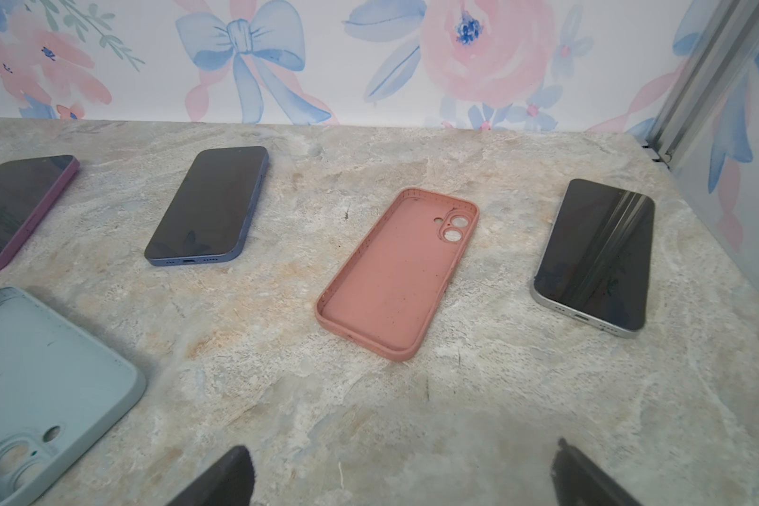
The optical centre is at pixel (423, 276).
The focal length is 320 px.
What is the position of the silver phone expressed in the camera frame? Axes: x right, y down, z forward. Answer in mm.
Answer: (135, -5, 225)
